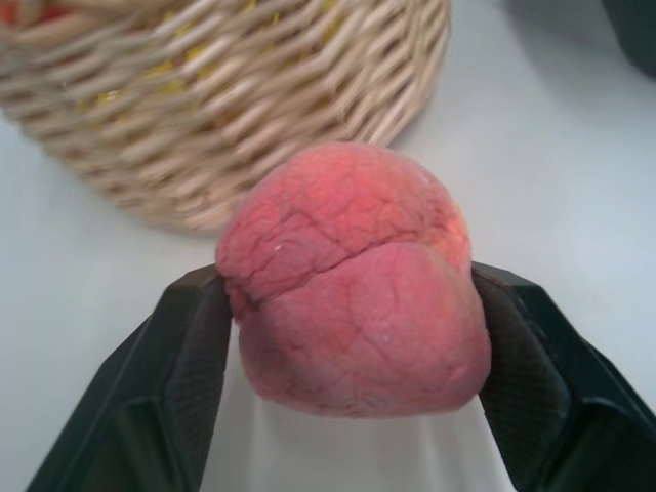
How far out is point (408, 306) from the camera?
69 mm

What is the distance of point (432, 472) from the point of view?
0.108 metres

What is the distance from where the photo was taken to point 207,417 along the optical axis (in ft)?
0.248

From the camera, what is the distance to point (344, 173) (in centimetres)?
8.2

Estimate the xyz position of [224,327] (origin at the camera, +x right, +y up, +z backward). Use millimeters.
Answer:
(-22, -19, -89)

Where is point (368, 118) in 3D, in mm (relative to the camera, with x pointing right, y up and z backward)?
(16, 45, -146)

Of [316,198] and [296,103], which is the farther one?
[296,103]

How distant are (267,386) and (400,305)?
0.035 meters

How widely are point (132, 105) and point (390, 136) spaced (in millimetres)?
89

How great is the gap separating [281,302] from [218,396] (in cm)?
2.7

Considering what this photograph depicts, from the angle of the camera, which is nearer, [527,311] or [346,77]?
[527,311]

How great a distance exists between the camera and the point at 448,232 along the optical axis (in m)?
0.086

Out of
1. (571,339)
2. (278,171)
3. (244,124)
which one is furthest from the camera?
(244,124)

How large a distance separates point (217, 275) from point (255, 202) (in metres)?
0.017

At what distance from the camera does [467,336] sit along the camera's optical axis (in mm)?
71

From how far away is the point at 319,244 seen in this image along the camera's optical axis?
0.076 meters

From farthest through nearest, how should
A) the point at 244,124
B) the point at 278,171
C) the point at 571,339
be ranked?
the point at 244,124 → the point at 278,171 → the point at 571,339

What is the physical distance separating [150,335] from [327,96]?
0.308 feet

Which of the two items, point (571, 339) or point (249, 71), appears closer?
point (571, 339)

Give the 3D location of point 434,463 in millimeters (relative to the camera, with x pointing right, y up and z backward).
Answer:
(30, -60, -109)

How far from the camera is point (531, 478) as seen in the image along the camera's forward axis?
66mm

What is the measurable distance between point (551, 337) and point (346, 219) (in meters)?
0.040

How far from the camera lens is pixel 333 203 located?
0.078 meters
